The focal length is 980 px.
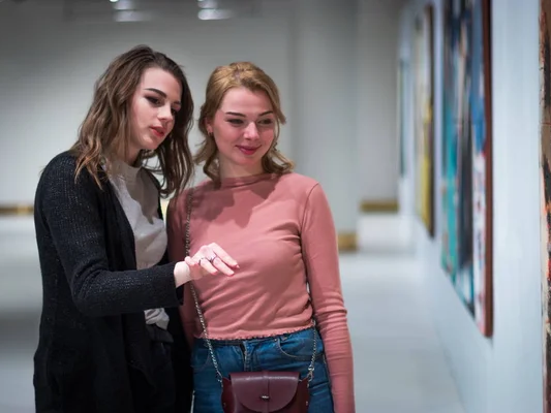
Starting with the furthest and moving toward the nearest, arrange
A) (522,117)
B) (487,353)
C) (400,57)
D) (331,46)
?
(400,57) > (331,46) > (487,353) > (522,117)

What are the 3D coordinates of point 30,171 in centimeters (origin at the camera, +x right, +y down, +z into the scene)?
(-266, -38, 1071)

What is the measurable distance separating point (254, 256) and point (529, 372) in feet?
3.96

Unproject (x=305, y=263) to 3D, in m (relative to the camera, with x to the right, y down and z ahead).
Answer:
(0.08, 0.16, 2.69)

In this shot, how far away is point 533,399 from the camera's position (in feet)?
10.5

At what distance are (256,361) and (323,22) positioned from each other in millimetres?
9547

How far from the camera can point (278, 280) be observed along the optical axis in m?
2.64

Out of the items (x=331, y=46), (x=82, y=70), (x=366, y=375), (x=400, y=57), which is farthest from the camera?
(x=400, y=57)

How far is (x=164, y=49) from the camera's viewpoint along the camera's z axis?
10283 mm

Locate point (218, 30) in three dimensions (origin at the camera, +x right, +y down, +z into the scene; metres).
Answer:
(-0.62, -1.91, 10.69)

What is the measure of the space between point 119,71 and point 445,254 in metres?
4.32

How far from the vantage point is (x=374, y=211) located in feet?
64.1

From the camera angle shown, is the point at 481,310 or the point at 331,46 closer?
the point at 481,310

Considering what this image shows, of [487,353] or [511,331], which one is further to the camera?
[487,353]

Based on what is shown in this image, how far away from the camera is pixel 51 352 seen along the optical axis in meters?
2.53

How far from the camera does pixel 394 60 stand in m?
19.7

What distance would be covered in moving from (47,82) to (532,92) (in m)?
7.46

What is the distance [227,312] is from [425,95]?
7.07 meters

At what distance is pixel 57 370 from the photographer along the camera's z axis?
2540 mm

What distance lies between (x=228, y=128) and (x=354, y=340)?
4.74 metres

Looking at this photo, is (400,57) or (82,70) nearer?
(82,70)

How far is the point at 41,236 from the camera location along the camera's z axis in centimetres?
248

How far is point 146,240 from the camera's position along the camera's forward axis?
2618mm
